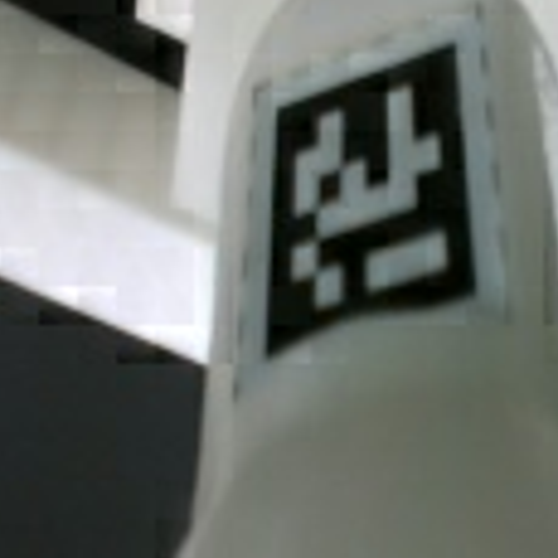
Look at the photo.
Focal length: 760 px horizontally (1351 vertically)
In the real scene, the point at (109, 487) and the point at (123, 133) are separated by 8.5 cm, point to point.
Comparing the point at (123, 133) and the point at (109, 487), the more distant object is the point at (109, 487).
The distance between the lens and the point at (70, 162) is 17.0 cm.
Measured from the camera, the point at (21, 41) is 18.3 cm away.
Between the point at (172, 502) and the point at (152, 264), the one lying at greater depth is the point at (172, 502).
